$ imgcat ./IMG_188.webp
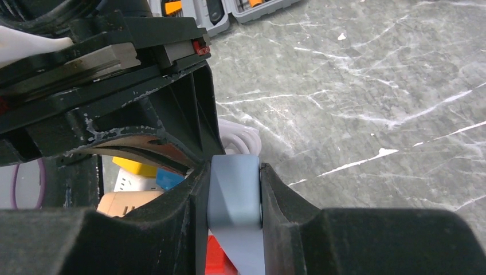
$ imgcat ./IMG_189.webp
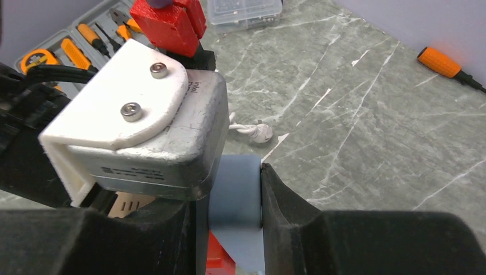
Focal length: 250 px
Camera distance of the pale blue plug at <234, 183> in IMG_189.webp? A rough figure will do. The distance between the lens and the pale blue plug at <234, 183> in IMG_189.webp is 0.13 m.
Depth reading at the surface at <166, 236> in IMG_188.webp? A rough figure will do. By my estimate, the surface at <166, 236> in IMG_188.webp is 0.07 m from the camera.
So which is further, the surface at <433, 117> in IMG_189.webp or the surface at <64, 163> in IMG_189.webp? Measured from the camera, the farther of the surface at <433, 117> in IMG_189.webp and the surface at <64, 163> in IMG_189.webp is the surface at <433, 117> in IMG_189.webp.
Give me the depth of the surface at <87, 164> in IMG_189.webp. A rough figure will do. The surface at <87, 164> in IMG_189.webp lies at roughly 0.08 m from the camera.
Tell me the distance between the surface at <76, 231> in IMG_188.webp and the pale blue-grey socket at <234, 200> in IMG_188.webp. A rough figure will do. Measured point to point, the surface at <76, 231> in IMG_188.webp and the pale blue-grey socket at <234, 200> in IMG_188.webp are 0.09 m apart.
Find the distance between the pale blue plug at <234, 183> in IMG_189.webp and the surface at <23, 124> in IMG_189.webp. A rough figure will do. A straight line from the pale blue plug at <234, 183> in IMG_189.webp to the surface at <23, 124> in IMG_189.webp would be 0.11 m long.
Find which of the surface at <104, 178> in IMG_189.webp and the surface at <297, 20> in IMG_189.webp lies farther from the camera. As for the surface at <104, 178> in IMG_189.webp and the surface at <297, 20> in IMG_189.webp, the farther away is the surface at <297, 20> in IMG_189.webp.
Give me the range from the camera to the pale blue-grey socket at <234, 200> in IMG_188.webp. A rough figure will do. From where the picture was taken, the pale blue-grey socket at <234, 200> in IMG_188.webp is about 0.12 m away.
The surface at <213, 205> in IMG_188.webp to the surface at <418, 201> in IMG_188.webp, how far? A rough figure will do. The segment joining the surface at <213, 205> in IMG_188.webp and the surface at <418, 201> in IMG_188.webp has a length of 0.27 m.
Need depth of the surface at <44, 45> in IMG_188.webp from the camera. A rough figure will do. The surface at <44, 45> in IMG_188.webp has a depth from the camera of 0.07 m.
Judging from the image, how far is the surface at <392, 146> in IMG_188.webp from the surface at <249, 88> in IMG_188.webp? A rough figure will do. The distance of the surface at <392, 146> in IMG_188.webp from the surface at <249, 88> in IMG_188.webp is about 0.21 m.
